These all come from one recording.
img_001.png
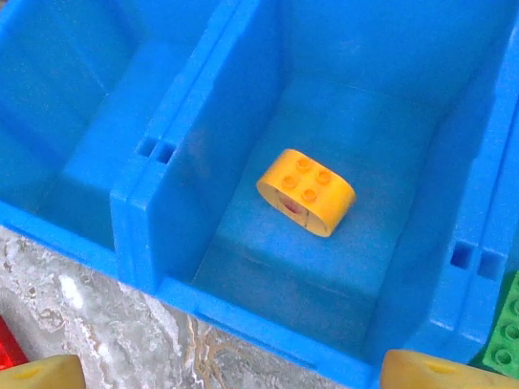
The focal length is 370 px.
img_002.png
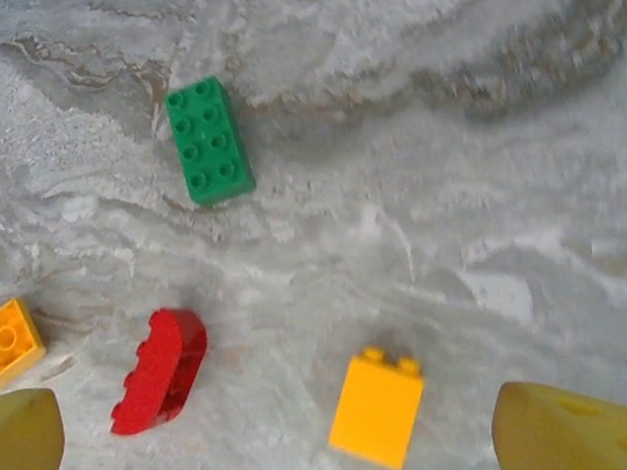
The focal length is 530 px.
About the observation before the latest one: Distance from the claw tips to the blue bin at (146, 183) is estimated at 5 inches.
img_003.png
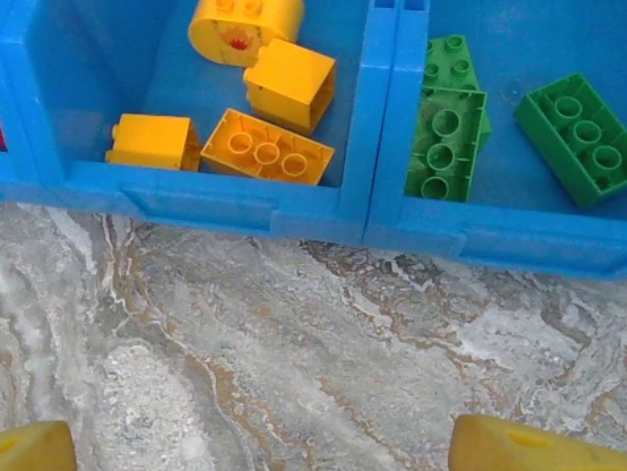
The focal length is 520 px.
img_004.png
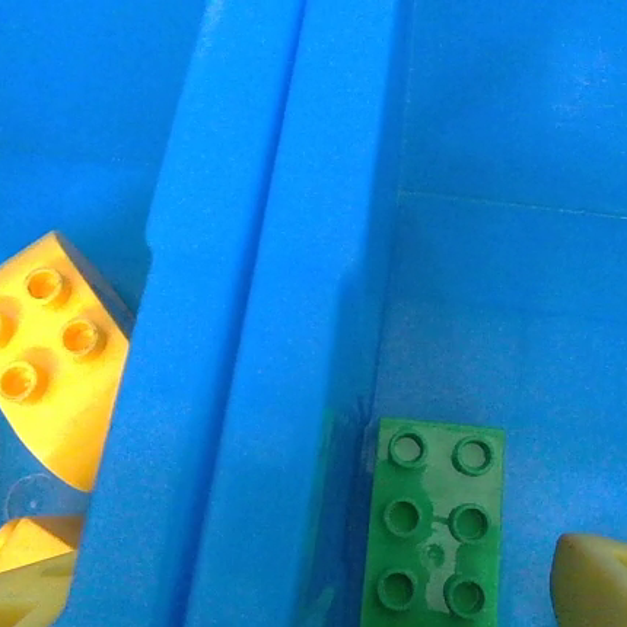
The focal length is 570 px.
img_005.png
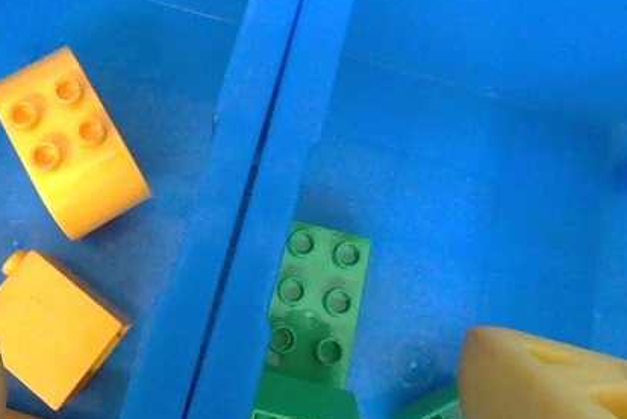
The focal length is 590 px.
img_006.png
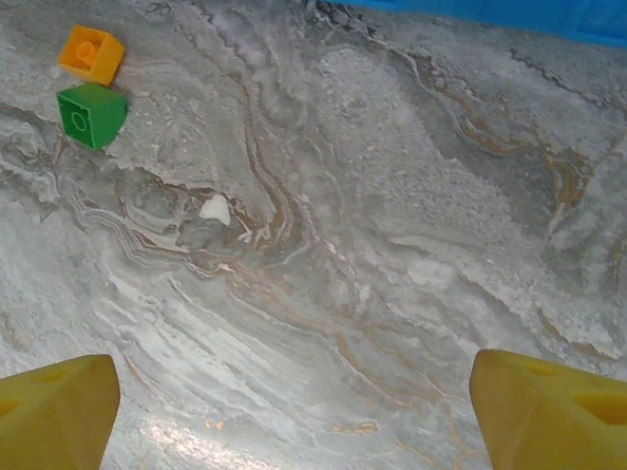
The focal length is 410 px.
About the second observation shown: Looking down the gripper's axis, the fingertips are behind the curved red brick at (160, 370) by 5 inches.
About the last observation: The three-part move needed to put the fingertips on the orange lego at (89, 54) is 5 inches left, 2 inches up and 9 inches forward.
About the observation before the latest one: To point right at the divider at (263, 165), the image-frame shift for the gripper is up.
